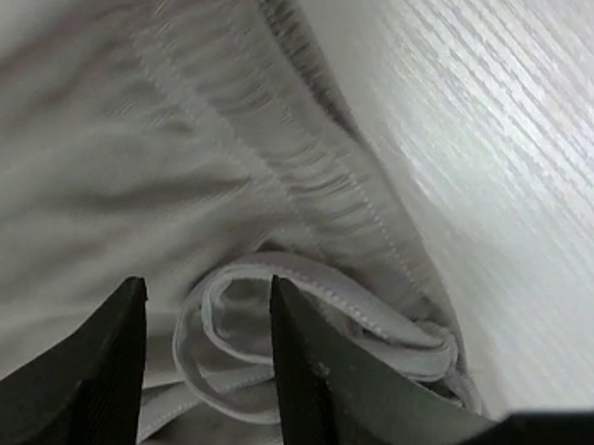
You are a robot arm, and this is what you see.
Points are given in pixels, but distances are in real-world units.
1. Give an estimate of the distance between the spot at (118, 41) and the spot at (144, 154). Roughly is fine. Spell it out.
three centimetres
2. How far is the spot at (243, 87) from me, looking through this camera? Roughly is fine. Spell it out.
seventeen centimetres
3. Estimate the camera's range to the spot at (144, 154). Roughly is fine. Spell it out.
nineteen centimetres
